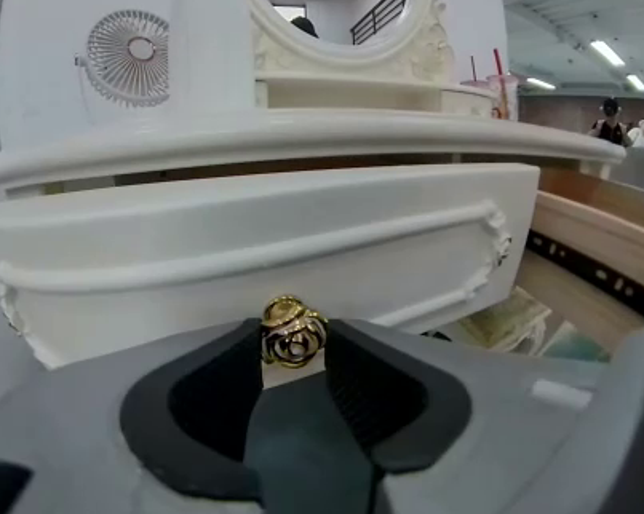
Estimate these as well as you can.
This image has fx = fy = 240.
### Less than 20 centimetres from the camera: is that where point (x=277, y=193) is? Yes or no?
Yes.

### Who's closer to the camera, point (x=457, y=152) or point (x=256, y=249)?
Point (x=256, y=249).

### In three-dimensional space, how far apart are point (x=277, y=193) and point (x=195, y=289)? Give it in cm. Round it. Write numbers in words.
Six centimetres.

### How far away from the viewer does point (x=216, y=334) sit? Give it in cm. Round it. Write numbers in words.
Ten centimetres.

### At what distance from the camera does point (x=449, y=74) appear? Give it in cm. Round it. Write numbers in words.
Fifty centimetres.

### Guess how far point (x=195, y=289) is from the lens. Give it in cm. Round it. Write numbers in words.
Eleven centimetres.

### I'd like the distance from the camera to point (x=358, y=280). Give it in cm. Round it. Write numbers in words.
Thirteen centimetres.

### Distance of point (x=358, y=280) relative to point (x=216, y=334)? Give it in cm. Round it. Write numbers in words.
Eight centimetres.

